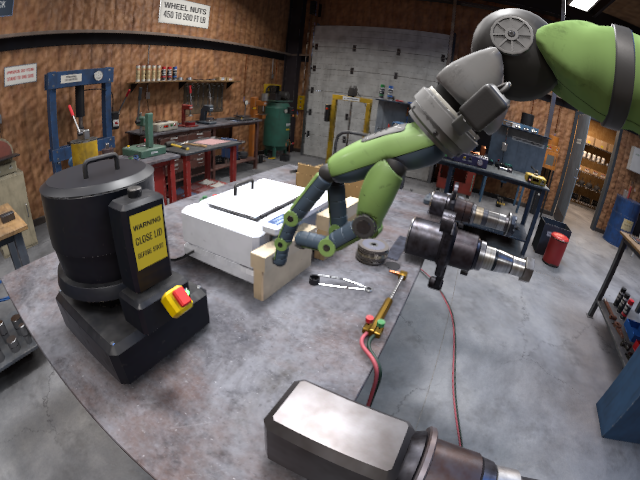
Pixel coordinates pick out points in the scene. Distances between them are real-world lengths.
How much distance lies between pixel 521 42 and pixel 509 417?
1967 millimetres

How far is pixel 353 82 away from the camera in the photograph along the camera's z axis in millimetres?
5940

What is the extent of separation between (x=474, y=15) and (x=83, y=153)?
20.863 feet

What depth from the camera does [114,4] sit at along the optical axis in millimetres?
2789

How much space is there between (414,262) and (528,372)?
1.427m

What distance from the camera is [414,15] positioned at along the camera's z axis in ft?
16.632

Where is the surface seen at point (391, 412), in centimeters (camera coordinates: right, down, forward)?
(37.5, 90.5, 152.0)

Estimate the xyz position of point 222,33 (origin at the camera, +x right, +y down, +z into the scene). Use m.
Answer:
(-1.667, -3.530, 4.635)

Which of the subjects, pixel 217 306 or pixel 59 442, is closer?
pixel 217 306

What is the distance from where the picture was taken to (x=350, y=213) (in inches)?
49.09

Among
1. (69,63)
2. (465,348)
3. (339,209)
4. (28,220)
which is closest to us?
(339,209)

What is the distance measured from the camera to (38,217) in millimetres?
2905

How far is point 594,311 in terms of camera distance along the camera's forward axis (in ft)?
7.515

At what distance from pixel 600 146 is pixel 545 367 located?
23.956ft

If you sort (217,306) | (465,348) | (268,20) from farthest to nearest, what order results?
(268,20)
(465,348)
(217,306)

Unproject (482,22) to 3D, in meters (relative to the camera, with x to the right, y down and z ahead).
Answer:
(0.125, -0.167, 0.190)

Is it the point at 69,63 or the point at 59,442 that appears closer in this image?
the point at 59,442

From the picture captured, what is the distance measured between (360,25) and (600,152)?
6774 mm

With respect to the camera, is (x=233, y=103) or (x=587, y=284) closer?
(x=587, y=284)

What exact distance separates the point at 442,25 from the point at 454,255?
5.855m

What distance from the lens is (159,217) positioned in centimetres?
56.2

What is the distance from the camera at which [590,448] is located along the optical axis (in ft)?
3.770

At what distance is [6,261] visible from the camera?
7.129ft
